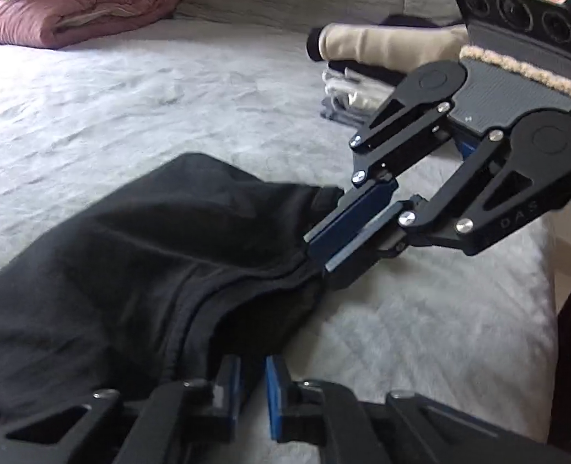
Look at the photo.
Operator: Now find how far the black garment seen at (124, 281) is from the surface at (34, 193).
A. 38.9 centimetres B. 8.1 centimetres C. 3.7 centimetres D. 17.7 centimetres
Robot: D
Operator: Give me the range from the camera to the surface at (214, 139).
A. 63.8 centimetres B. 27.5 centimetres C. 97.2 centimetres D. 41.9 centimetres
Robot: D
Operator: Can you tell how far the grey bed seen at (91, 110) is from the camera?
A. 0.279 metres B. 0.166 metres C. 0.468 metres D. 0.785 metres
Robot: C
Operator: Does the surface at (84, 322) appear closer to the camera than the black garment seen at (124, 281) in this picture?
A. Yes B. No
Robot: A
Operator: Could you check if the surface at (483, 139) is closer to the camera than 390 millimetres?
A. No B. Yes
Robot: B
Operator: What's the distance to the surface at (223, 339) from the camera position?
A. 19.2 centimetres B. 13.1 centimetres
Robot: A
